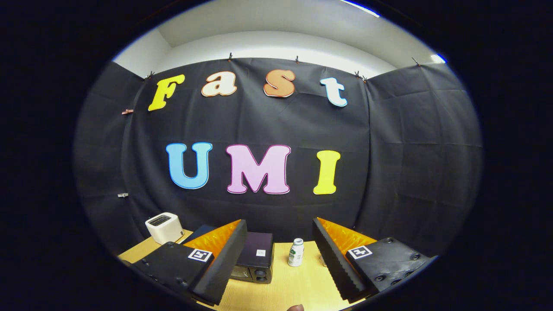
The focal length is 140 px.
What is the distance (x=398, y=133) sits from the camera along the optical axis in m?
0.709

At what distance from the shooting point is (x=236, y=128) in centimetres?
79.5

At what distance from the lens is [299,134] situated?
846 millimetres

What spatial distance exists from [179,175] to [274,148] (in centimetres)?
64.0

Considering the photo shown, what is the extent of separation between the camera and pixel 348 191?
2.979 feet

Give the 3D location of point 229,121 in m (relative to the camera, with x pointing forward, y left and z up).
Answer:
(0.788, 0.306, 0.274)

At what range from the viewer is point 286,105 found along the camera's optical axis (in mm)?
831

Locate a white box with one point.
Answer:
(164, 227)

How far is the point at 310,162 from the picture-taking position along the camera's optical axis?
0.861 meters

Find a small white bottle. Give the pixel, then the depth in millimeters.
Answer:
[296, 252], 447 millimeters

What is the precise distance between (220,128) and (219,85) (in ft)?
1.205

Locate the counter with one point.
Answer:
(298, 285)

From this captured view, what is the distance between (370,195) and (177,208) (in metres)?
1.391

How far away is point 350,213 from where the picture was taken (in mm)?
912

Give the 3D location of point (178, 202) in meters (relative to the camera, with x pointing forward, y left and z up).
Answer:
(0.734, 0.688, -0.322)

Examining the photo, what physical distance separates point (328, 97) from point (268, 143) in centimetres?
57.6

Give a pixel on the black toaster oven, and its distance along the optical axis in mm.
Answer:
(255, 261), 319 mm

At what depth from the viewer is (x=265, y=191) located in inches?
32.37
